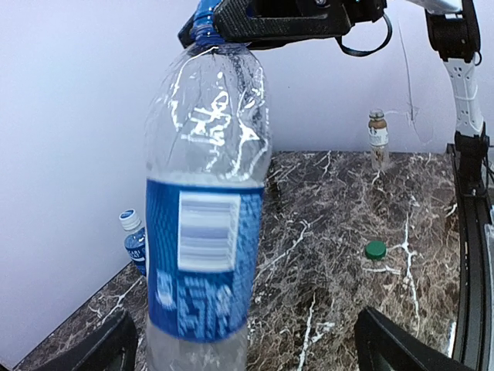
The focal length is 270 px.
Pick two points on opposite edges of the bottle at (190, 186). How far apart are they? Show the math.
Real size ~ 4.9 cm
Opposite edges: (147, 186), (263, 186)
Apparent size = 263 - 147 = 116 px
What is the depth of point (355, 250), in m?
0.461
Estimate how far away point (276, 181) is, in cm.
79.6
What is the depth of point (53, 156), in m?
0.495
